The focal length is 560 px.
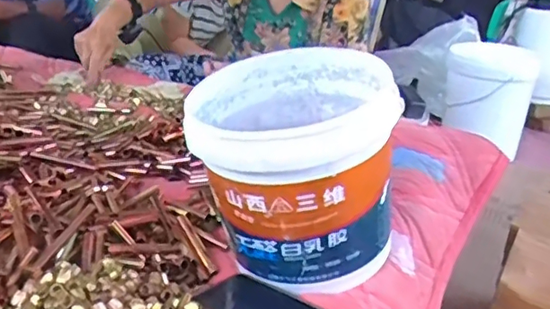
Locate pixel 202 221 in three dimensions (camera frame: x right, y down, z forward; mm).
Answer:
(-89, 83, 696)

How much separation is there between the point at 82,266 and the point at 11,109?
63.6 cm

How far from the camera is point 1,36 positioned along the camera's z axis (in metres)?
1.633

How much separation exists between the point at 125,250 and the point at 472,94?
6.308ft

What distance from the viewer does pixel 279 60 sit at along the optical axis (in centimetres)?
67.3

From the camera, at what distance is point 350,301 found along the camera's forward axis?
568 mm

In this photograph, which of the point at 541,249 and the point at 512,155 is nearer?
the point at 541,249

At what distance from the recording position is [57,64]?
1.343 meters

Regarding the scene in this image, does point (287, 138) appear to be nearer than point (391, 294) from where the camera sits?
Yes

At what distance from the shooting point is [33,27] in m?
1.747

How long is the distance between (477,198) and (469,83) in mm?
1359

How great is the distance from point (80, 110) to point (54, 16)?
936 mm

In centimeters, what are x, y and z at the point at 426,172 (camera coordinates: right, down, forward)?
(22.7, 2.6, 84.4)

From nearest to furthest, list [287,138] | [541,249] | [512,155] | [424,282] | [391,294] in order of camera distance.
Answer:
1. [287,138]
2. [391,294]
3. [424,282]
4. [541,249]
5. [512,155]

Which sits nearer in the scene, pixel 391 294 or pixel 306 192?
pixel 306 192

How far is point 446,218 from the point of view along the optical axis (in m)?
0.812

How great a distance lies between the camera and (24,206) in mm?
621

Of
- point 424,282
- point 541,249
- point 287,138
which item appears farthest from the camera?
point 541,249

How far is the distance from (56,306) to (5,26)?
4.591 feet

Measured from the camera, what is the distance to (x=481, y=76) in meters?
2.105

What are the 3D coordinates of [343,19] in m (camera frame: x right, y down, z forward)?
(0.157, -0.309, 1.288)

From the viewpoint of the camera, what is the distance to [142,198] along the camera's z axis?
0.708 meters

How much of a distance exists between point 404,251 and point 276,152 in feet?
0.882
